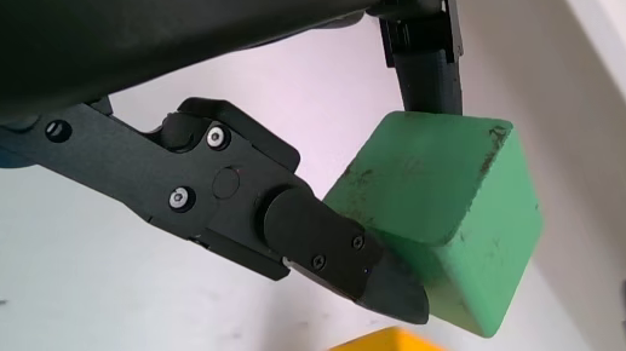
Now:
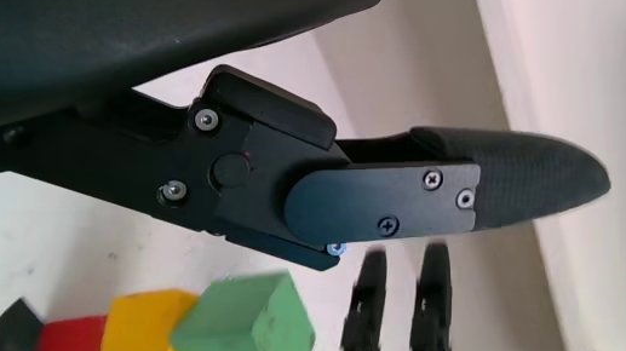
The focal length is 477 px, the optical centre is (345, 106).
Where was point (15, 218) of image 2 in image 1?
[217, 285]
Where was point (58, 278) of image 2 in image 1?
[261, 345]
